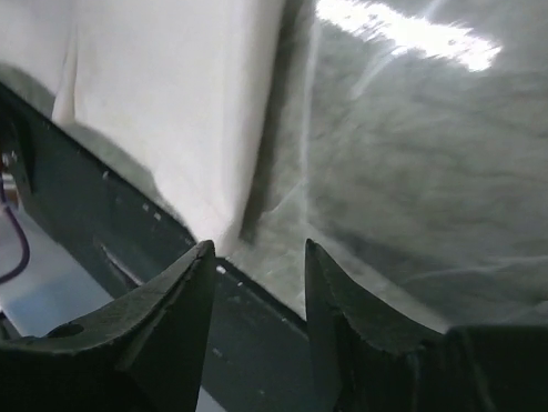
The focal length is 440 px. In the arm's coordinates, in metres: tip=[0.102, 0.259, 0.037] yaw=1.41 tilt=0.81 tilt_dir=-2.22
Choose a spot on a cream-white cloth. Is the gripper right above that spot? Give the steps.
Cream-white cloth: at (152, 40)
Spot straight below the gripper: (307, 222)
Gap right in the picture ≈ -0.086 m
Gap up in the picture ≈ 0.056 m
Picture right, in the arm's axes = (cos(yaw), sin(yaw)) = (cos(1.41), sin(1.41)) = (0.160, 0.987)
Picture up, in the arm's axes = (-sin(yaw), cos(yaw)) = (-0.987, 0.160)
Move = gap right × picture right + gap up × picture up = -0.086 × (0.160, 0.987) + 0.056 × (-0.987, 0.160) = (-0.069, -0.076) m
Target = tip + move = (0.102, 0.259) + (-0.069, -0.076) = (0.033, 0.183) m
Distance to move = √((-0.069)² + (-0.076)²) = 0.103 m
Lined up (within 0.02 m)? 0.103 ≥ 0.02, so no
